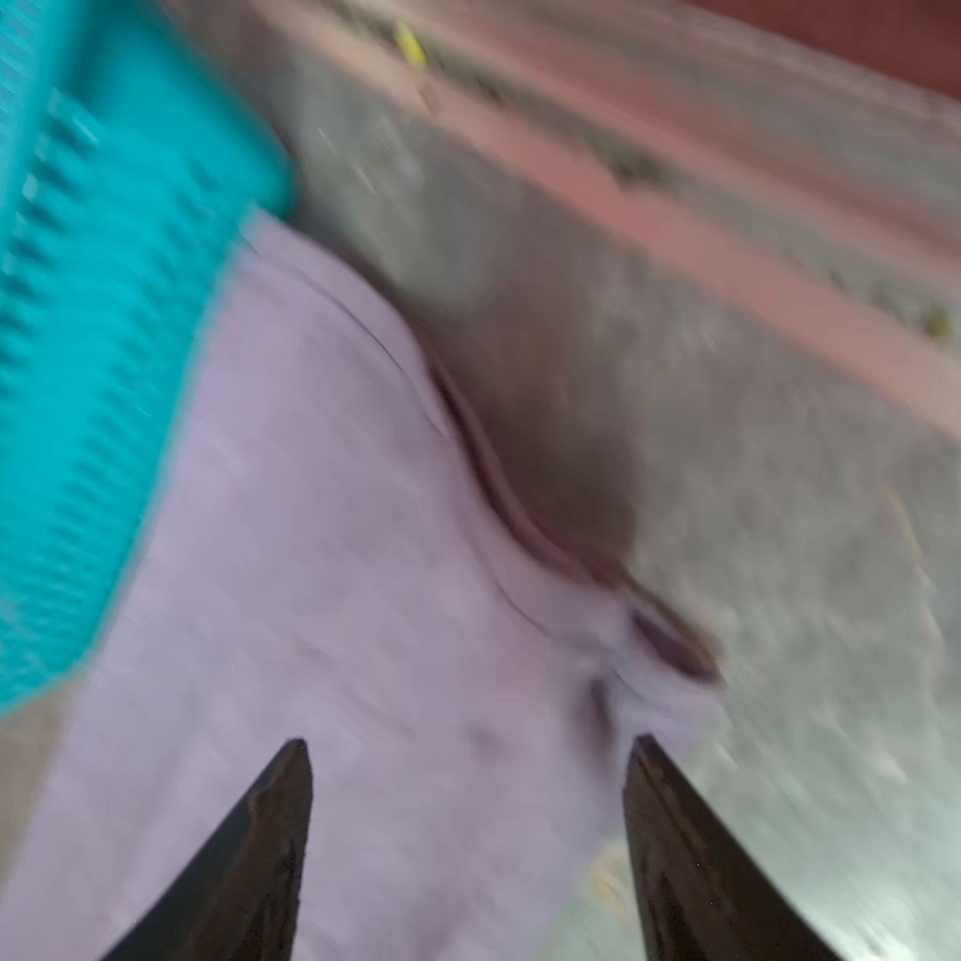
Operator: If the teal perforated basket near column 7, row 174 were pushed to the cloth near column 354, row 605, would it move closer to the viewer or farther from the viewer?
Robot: farther
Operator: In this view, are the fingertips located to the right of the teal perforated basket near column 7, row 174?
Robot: Yes
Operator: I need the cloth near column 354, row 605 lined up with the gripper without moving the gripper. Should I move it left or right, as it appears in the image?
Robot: right
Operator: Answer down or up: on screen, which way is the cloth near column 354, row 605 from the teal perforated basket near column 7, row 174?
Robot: down
